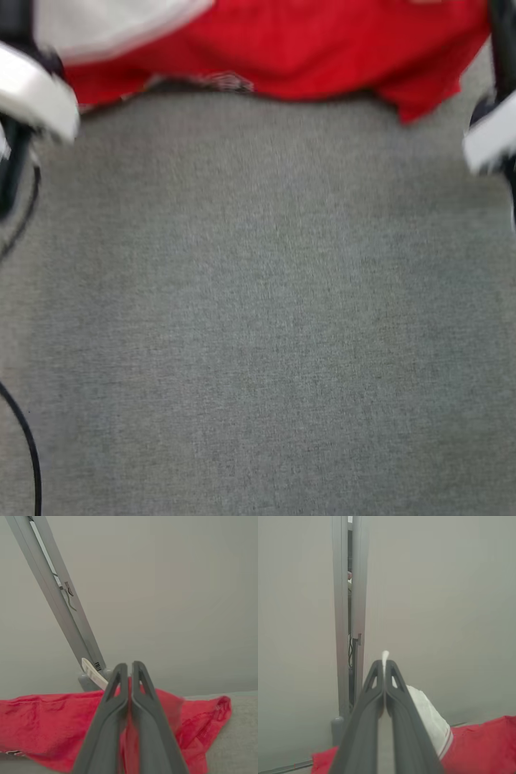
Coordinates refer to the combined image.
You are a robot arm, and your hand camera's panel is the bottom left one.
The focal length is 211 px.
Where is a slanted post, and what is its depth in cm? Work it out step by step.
Pixel: (46, 578)
Opposite edges: (36, 580), (66, 568)
Size in pixels = sqrt((66 - 36)^2 + (580 - 568)^2) = 32 px
Physical size: about 7.4 cm
Depth = focal length * physical size / size in pixels = 211 * 7.4 / 32 = 48.8 cm
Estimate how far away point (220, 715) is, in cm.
23.6
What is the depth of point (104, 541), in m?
0.406
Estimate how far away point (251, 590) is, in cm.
40.2
